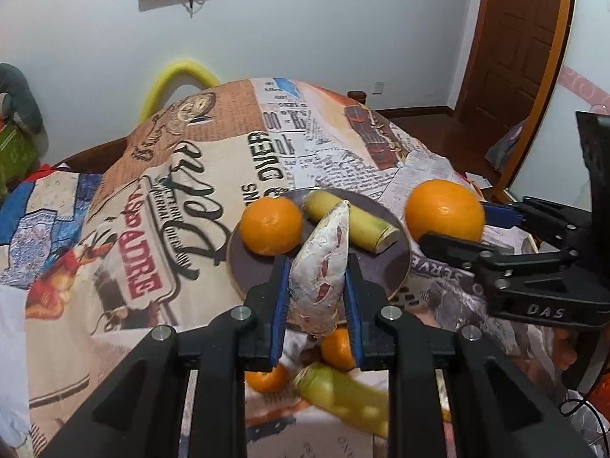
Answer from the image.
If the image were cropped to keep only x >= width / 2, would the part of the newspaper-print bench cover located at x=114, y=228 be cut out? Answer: yes
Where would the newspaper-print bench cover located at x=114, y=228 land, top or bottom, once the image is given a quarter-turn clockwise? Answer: top
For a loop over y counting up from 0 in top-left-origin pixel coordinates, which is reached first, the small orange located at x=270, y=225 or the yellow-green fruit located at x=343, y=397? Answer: the small orange
